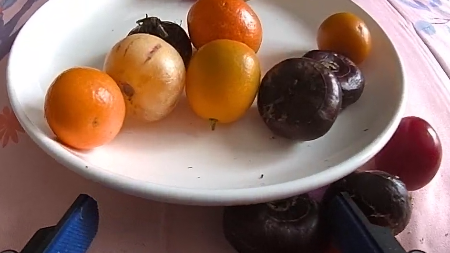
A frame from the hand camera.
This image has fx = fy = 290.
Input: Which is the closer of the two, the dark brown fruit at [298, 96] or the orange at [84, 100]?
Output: the orange
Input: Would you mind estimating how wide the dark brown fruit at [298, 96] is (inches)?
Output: 1.6 inches
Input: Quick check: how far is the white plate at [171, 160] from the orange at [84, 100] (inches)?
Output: 1.9 inches
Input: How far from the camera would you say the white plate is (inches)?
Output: 5.2 inches
